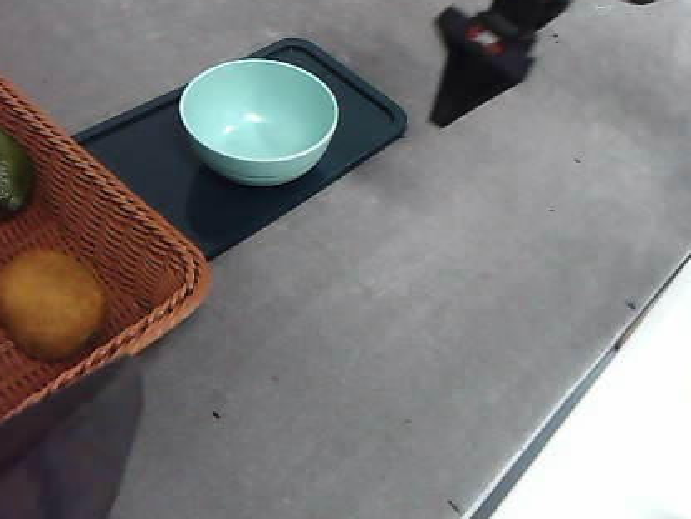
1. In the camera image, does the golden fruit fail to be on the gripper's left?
no
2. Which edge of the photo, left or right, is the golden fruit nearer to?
left
